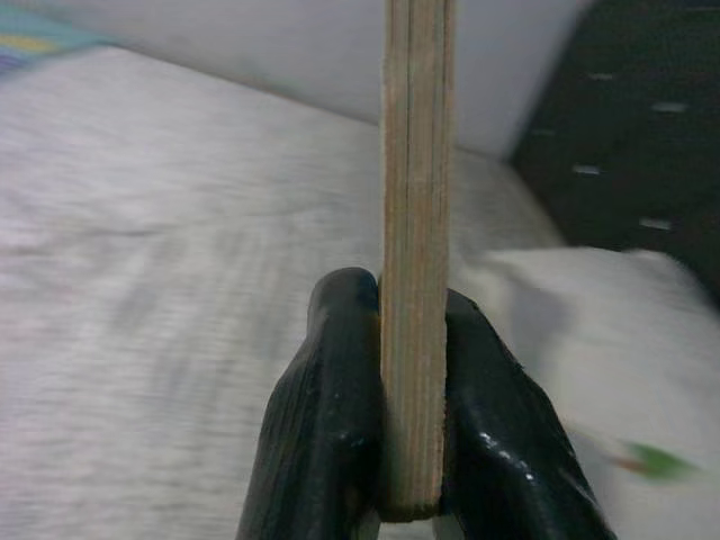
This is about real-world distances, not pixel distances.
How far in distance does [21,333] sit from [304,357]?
0.540m

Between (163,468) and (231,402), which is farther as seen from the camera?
(231,402)

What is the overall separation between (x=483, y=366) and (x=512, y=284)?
2.180 feet

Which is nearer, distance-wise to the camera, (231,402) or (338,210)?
(231,402)

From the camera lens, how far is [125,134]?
2.923 feet

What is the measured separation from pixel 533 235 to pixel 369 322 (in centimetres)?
107.5

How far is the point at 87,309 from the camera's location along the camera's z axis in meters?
0.527

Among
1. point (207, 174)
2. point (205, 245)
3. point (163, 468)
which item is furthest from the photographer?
point (207, 174)

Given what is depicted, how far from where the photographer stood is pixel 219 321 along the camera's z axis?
0.573 m

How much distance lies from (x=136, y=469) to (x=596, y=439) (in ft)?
1.441

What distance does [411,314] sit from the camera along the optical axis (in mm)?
64

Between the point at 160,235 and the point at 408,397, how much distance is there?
689 mm

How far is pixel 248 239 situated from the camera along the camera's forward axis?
0.732 metres

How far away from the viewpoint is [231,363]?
52.5 centimetres

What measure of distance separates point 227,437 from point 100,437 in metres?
0.112

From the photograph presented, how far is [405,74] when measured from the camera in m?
0.068

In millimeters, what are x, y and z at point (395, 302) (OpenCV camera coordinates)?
(4, 4, 64)

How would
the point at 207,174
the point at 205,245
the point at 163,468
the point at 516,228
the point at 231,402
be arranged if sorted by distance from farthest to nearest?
the point at 516,228
the point at 207,174
the point at 205,245
the point at 231,402
the point at 163,468

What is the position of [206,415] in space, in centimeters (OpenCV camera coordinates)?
(-16.2, 14.5, 46.5)

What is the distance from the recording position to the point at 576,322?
577 mm

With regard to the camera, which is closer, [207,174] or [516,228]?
[207,174]

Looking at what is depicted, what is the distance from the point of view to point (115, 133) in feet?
2.888

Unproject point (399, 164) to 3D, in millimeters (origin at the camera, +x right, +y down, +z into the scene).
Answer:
(5, -16, 68)
